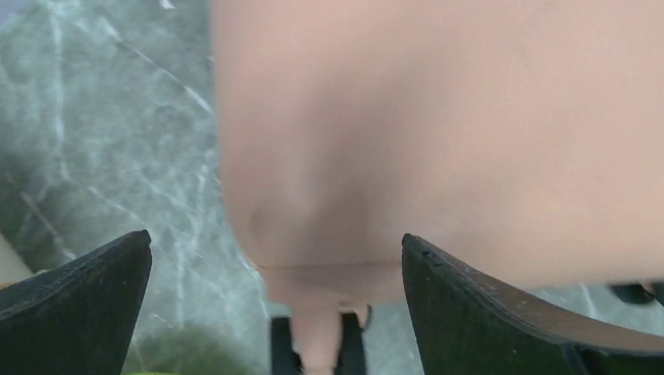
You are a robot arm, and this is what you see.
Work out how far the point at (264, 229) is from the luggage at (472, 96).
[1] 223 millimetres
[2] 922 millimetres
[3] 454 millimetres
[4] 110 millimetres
[4]
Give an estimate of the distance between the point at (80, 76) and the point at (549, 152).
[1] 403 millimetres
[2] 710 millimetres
[1]
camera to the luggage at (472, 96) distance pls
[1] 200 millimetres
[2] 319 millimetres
[1]
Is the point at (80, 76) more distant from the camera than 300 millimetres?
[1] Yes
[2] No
[1]
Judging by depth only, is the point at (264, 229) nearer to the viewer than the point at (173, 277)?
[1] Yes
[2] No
[1]
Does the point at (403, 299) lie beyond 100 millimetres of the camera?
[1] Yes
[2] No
[1]
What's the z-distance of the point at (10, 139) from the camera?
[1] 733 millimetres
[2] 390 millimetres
[2]
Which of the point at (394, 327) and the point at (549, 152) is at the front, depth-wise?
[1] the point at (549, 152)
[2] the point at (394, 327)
[1]
